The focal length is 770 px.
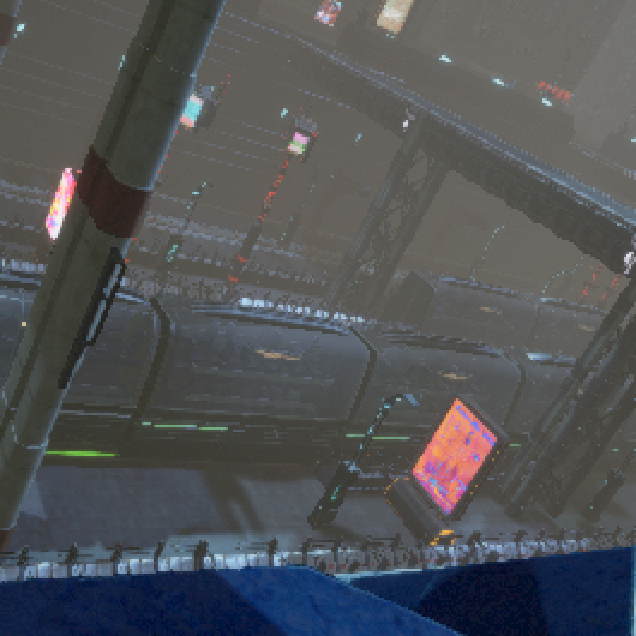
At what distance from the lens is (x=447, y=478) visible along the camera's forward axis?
31.4m

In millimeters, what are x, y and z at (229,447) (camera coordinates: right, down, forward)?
(-3119, 4118, 26021)

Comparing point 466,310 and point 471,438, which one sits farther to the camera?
point 466,310

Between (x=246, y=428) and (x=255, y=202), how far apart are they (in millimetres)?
28478

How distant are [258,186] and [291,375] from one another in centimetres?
2700

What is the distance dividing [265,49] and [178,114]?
33567 mm

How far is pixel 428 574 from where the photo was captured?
231 centimetres

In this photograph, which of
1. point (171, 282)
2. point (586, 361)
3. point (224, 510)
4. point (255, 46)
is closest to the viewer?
point (224, 510)

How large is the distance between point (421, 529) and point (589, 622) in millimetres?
27155

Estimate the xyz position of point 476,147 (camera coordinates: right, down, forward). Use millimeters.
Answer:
(6716, -7688, 34486)

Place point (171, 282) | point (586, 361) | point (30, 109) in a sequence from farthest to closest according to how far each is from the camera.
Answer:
point (30, 109)
point (171, 282)
point (586, 361)

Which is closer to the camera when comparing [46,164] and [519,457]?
[519,457]

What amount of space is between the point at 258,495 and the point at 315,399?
4863mm

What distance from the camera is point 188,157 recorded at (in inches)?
1841

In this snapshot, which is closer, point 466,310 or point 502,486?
point 502,486

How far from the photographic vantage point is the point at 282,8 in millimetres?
55836

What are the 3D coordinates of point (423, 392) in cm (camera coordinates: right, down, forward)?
(363, 251, 3002)

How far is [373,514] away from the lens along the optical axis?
92.6 ft

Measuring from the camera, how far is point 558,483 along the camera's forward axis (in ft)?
108

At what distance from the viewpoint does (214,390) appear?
1046 inches

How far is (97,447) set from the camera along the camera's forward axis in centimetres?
2454

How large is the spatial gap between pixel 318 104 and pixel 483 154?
1831cm

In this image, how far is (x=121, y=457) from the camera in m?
24.0
